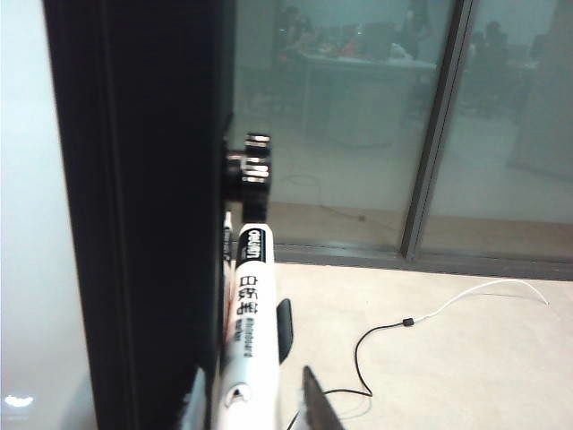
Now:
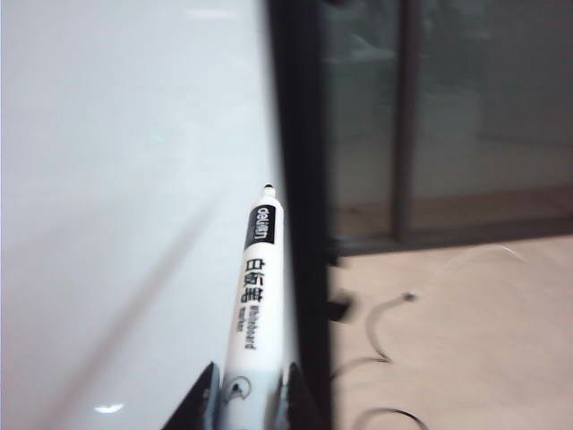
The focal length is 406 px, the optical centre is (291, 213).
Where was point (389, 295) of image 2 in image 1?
[386, 317]
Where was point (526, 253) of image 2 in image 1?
[549, 295]
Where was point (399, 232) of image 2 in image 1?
[409, 248]
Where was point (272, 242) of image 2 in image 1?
moved
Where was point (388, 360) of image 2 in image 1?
[369, 393]
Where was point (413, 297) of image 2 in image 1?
[412, 324]
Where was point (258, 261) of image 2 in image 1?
moved
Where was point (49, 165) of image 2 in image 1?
out of view
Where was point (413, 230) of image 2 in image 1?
[423, 248]
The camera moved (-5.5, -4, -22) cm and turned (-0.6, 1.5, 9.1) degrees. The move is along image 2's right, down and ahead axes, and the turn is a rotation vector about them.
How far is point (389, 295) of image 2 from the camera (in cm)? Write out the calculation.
Same point in image 1: (386, 317)
Lens distortion: small
Without the rotation = (386, 317) rotated by (0.6, -1.5, -9.1) degrees = (389, 297)
Disparity in y = 297 - 295 = 2 px, too small to triangulate
Depth by eye ~ 174.2 cm
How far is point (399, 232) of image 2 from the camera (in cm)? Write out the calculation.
Same point in image 1: (409, 248)
Lens distortion: small
Without the rotation = (409, 248) rotated by (0.6, -1.5, -9.1) degrees = (401, 225)
Disparity in y = 225 - 232 = -7 px, too small to triangulate
Depth by eye ~ 204.2 cm
